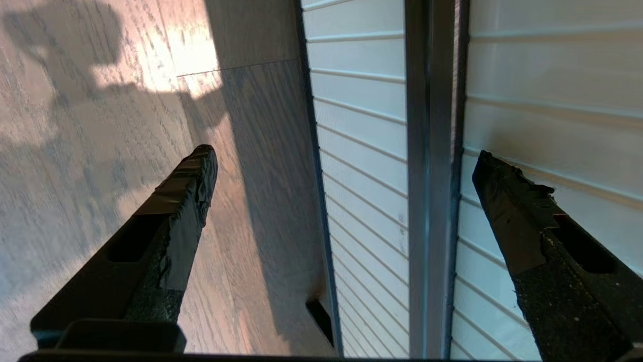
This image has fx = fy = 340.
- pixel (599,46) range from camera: 88 mm.
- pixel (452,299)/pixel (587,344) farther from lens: Pixel (452,299).
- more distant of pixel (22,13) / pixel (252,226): Pixel (252,226).
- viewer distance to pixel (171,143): 339 mm.
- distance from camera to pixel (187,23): 312 mm.
